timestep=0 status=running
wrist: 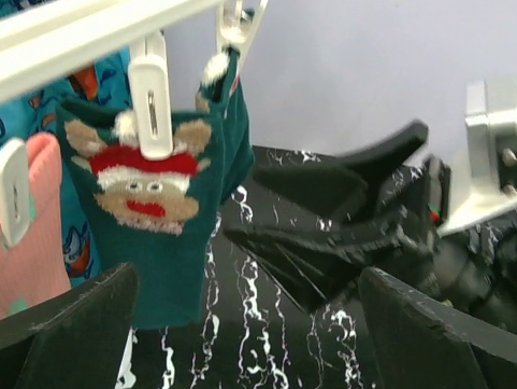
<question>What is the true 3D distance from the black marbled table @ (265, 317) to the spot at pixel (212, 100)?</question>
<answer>~42.8 cm.</answer>
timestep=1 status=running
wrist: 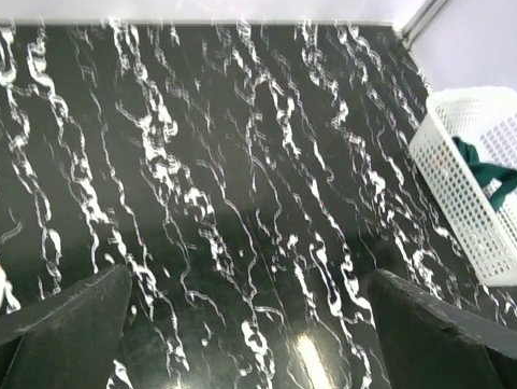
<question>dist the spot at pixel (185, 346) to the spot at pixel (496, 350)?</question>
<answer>~44.3 cm.</answer>
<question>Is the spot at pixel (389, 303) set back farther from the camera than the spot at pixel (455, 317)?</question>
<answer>Yep.</answer>
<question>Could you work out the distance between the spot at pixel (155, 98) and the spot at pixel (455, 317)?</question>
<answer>~59.4 cm.</answer>
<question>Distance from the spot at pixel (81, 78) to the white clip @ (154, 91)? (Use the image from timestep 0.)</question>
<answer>~14.8 cm.</answer>
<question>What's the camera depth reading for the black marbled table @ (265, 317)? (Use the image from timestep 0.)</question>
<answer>~57.3 cm.</answer>
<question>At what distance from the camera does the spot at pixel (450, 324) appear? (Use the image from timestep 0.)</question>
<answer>~9.2 cm.</answer>
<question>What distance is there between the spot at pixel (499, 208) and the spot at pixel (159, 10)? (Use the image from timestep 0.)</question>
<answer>~18.1 cm.</answer>
